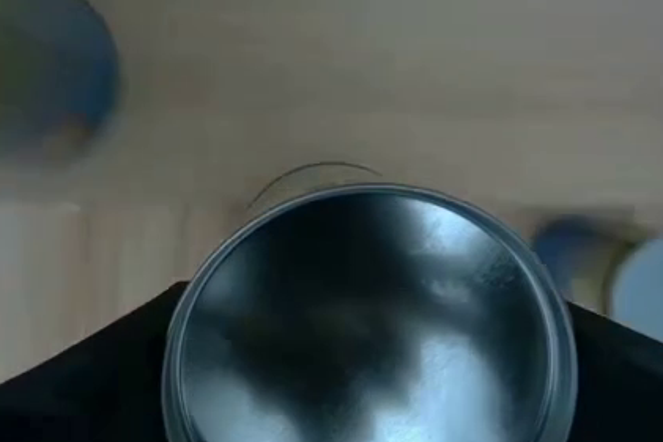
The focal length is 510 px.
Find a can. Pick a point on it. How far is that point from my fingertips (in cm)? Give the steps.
Where the fingertips would meet: pixel (370, 314), depth ~ 11.0 cm
Can: pixel (367, 346), depth ~ 8.8 cm
Forward = object depth - fingertip depth = 8.8 - 11.0 = -2.2 cm
Right of the fingertips ~ -0.2 cm
Down from the fingertips ~ 0.2 cm
Distance = sqrt(forward**2 + right**2 + down**2) = sqrt((-2.2)**2 + (-0.2)**2 + 0.2**2) = 2.2 cm
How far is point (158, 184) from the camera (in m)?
0.19
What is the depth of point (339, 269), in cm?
8.8
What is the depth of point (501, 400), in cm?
8.6
